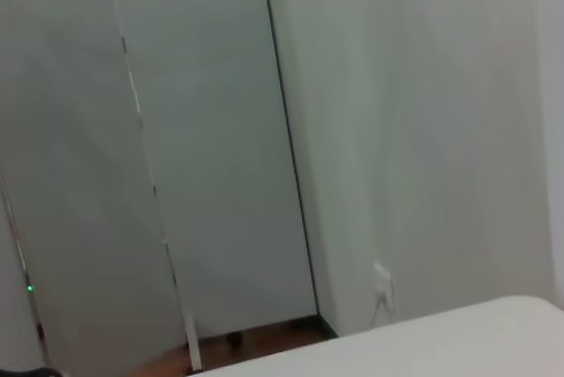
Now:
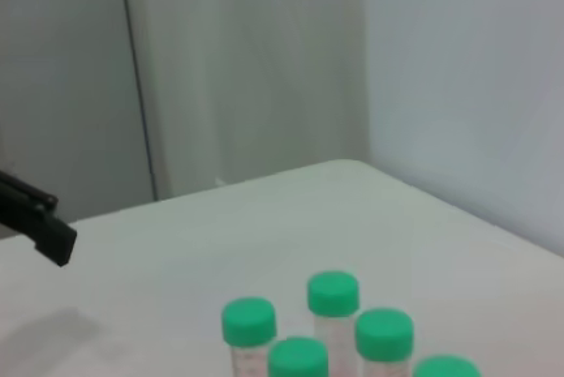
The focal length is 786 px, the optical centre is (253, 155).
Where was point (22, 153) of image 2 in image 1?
[179, 238]
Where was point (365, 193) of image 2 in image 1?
[549, 355]
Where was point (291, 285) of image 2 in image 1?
out of view
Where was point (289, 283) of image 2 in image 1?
out of view
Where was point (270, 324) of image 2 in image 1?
out of view
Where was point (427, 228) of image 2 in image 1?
out of view
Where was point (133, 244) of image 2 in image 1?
out of view
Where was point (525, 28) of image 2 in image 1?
out of view
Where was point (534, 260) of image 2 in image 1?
out of view
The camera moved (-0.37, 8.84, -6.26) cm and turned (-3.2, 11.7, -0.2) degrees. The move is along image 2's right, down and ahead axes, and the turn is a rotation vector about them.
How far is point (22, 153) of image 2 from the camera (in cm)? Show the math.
Same point in image 1: (179, 238)
Lens distortion: small
Without the rotation = (179, 238) rotated by (3.2, -11.7, 0.2) degrees = (12, 196)
Disparity in y = 196 − 153 = 43 px
Pixels from centre = 196 − 155 = 41 px
Depth = (focal length × move down − pixels from centre × move ahead) / disparity = (786 × 8.84 − 41 × (-6.26)) / 43 = (6948.24 − (-256.66)) / 43 = 7204.9 / 43 = 167.6 cm
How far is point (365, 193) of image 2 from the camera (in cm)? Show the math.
Same point in image 1: (549, 355)
Lens distortion: small
Without the rotation = (549, 355) rotated by (3.2, -11.7, 0.2) degrees = (374, 300)
Disparity in y = 300 − 193 = 107 px
Pixels from centre = 300 − 155 = 145 px
Depth = (focal length × move down − pixels from centre × move ahead) / disparity = (786 × 8.84 − 145 × (-6.26)) / 107 = (6948.24 − (-907.7)) / 107 = 7855.94 / 107 = 73.4 cm
